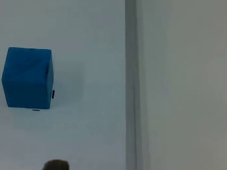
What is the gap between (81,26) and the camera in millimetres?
551

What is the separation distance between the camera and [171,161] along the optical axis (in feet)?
1.403

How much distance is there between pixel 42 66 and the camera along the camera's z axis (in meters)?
0.432

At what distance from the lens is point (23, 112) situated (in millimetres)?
453

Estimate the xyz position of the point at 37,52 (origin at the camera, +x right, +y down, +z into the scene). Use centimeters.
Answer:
(-8.6, -3.7, 44.4)

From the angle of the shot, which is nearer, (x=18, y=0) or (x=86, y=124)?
(x=86, y=124)

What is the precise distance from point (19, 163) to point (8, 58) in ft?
0.380

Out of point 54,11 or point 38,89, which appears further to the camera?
point 54,11

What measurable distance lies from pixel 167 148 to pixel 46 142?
13.1 centimetres

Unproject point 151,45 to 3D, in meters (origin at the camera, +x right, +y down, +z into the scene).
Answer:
(0.051, -0.053, 0.537)

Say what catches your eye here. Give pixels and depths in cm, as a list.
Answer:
- white desk (218, 76): 51.0 cm
- blue cube (28, 77): 42.2 cm

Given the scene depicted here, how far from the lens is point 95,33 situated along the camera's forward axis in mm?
544

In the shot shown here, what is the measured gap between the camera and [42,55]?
44.1 cm

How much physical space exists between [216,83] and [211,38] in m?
0.079

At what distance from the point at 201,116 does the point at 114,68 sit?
4.75 inches

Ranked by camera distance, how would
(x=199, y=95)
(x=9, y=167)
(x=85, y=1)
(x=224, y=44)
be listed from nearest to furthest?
(x=9, y=167), (x=199, y=95), (x=224, y=44), (x=85, y=1)

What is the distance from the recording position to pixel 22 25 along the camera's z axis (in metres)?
0.546

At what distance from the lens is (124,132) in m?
0.445
